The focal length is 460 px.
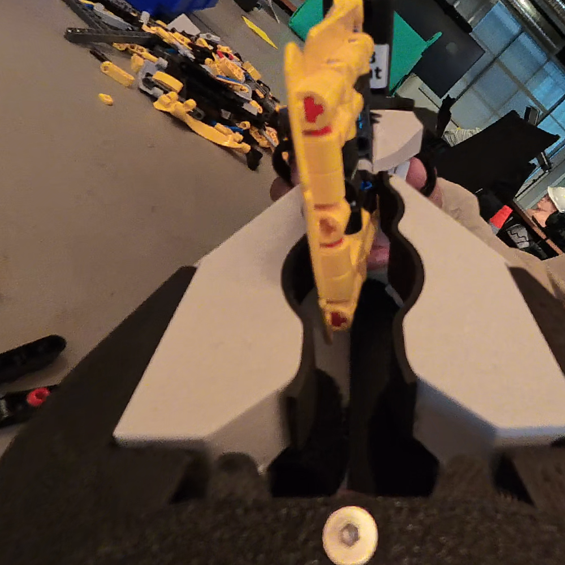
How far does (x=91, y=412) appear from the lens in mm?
76

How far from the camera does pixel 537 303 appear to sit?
0.262ft

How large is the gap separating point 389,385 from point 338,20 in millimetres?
231

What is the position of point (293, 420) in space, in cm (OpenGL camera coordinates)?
(0.3, -2.1, -7.6)

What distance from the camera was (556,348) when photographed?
7.2 centimetres

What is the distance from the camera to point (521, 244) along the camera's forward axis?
137.53 inches

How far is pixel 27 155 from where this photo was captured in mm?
252

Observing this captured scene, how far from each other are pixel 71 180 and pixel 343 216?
0.700 ft

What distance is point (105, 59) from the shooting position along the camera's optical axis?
372 mm

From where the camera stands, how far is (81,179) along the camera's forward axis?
266 millimetres

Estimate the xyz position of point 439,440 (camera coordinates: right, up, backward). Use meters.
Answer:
(0.025, -0.024, -0.072)

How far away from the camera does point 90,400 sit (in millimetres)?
77

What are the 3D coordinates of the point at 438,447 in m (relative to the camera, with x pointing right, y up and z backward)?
(0.026, -0.026, -0.074)

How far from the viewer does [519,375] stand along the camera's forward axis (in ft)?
0.228
